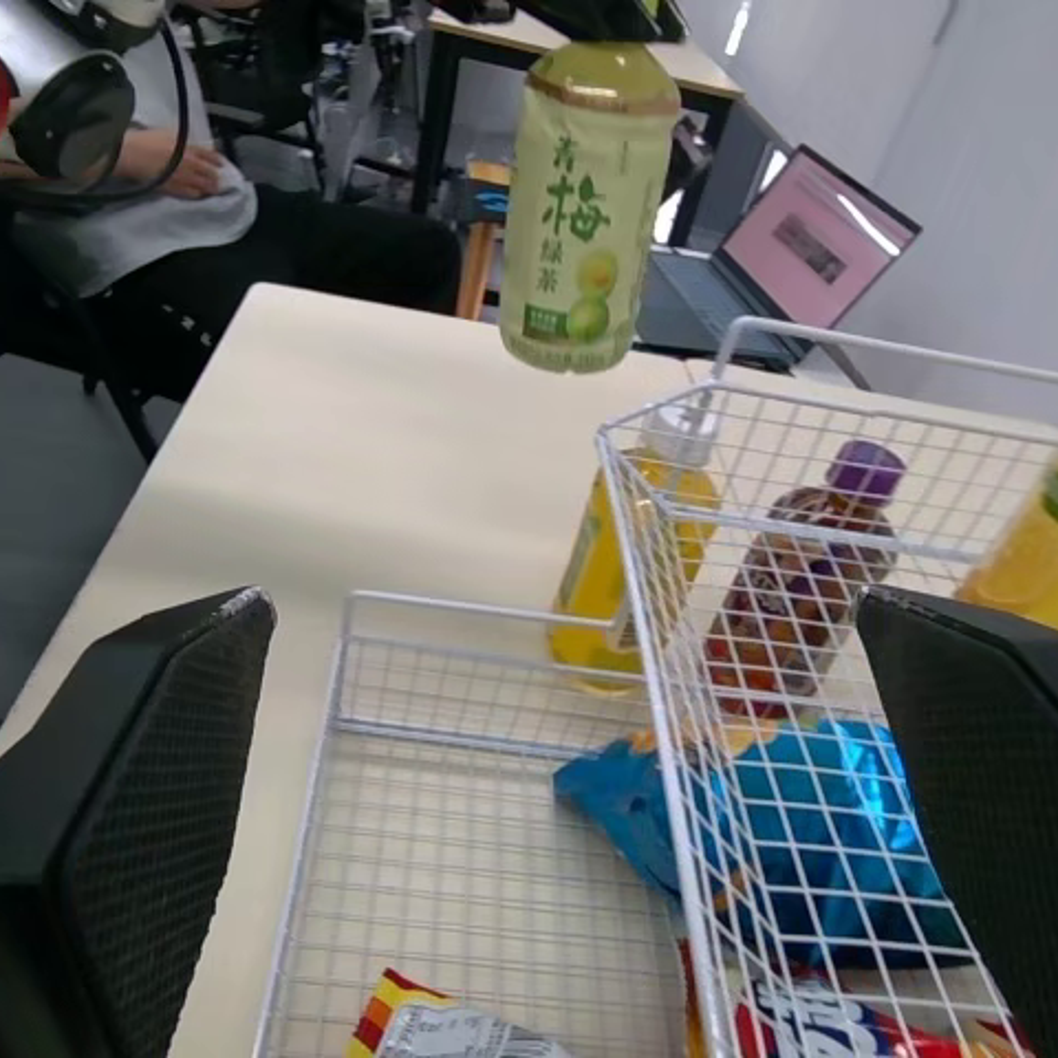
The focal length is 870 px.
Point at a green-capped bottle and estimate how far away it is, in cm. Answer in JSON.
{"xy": [600, 109], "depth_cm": 31.9}
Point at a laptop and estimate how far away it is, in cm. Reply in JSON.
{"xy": [816, 241], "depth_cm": 116.8}
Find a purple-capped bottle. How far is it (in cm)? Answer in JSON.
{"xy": [776, 633], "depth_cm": 39.9}
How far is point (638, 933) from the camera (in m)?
0.33
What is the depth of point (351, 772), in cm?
36.8
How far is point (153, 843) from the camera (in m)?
0.07
